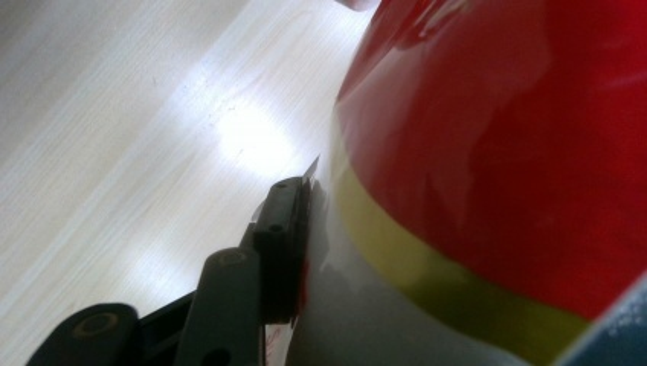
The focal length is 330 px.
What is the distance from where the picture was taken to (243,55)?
0.255 meters

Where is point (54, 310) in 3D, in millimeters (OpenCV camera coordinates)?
(-204, 97, 250)

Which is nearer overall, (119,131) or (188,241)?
(119,131)

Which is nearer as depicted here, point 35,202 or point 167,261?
point 35,202

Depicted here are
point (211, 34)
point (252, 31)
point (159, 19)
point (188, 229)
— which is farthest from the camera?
point (188, 229)

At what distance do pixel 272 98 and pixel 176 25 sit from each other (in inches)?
6.35

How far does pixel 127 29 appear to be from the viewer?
161mm

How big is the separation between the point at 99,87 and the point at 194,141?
0.104 m

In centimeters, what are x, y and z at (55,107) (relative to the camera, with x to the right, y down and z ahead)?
(-12.6, -3.6, 15.5)

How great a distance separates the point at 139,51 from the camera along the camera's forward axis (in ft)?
0.572

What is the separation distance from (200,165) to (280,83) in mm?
114

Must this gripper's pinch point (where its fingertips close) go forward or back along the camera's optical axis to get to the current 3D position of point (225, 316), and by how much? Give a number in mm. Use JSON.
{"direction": "back", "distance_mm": 54}

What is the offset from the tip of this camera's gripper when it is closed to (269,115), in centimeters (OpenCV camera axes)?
(-6.7, -8.0, 24.9)

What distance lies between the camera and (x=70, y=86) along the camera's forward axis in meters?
0.154

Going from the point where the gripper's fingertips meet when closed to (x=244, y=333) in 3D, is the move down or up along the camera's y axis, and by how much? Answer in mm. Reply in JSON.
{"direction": "down", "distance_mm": 18}

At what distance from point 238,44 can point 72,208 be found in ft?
0.504

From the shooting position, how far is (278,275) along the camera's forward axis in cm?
8.4

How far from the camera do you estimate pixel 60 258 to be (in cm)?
22.0

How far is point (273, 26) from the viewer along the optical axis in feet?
0.870

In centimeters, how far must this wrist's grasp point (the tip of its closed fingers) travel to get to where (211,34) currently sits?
16.3

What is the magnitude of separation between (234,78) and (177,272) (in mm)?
273

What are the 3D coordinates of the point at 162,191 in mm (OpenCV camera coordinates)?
(-134, 7, 276)

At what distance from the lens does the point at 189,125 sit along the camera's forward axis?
252 mm

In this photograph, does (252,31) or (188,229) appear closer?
(252,31)

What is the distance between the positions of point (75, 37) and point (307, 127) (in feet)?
1.187

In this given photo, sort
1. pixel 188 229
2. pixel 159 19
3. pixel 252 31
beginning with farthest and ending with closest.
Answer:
pixel 188 229
pixel 252 31
pixel 159 19

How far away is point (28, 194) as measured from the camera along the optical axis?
0.562 ft
